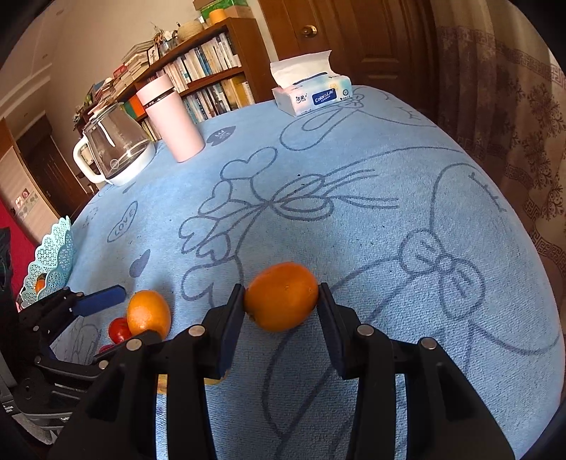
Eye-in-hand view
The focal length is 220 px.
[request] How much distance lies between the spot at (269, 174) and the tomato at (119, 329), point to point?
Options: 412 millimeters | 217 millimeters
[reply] 217 millimeters
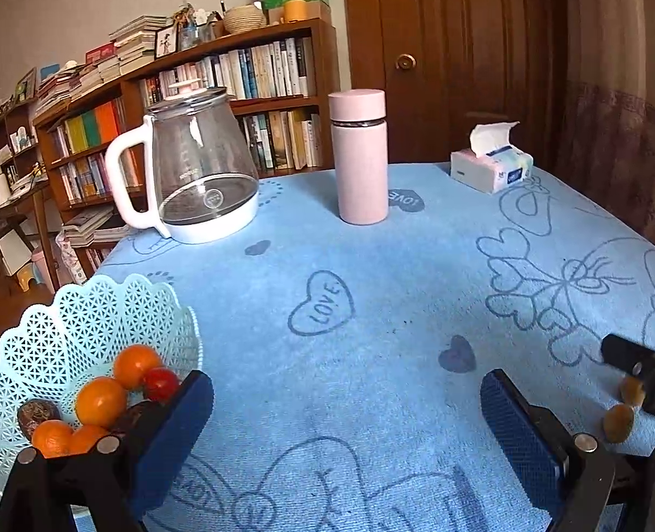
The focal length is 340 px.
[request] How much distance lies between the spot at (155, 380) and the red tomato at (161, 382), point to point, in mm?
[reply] 5 millimeters.
